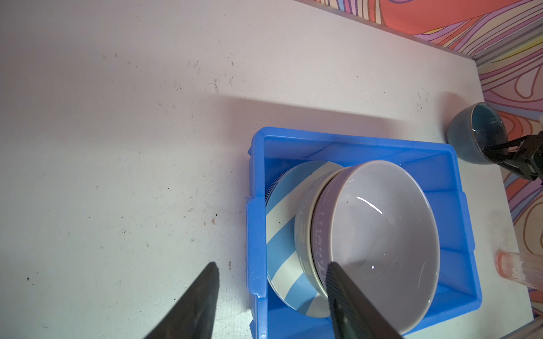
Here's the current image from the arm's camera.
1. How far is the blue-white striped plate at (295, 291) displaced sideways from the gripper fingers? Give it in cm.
right 3.0
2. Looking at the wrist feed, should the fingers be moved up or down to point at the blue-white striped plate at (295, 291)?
down
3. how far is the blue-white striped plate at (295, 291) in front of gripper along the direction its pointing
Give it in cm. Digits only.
9.0
